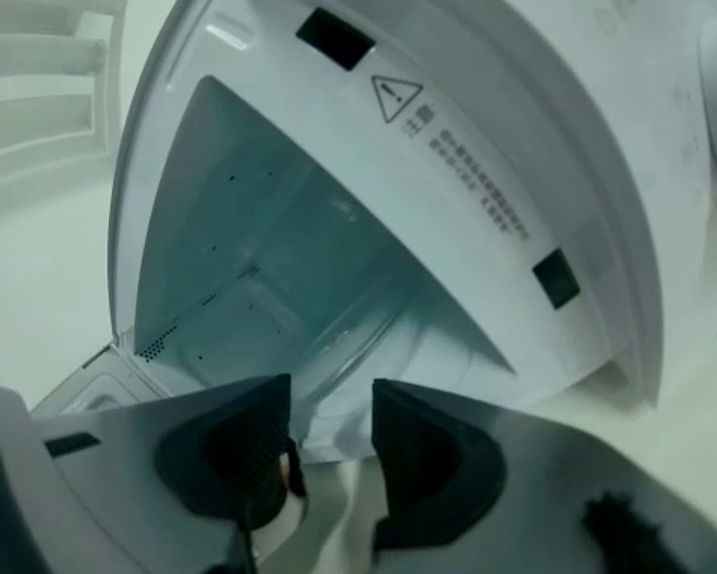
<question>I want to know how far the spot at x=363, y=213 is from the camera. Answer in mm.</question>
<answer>Its depth is about 297mm.</answer>
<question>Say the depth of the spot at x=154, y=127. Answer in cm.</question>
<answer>5.6cm, roughly.</answer>
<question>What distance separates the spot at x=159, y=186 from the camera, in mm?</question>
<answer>The depth is 70mm.</answer>
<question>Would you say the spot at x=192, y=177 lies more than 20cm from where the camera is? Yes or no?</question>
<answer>no</answer>
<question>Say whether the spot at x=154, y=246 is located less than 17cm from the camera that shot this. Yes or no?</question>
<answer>yes</answer>
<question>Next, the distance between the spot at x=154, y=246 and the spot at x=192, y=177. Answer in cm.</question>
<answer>4.9cm</answer>
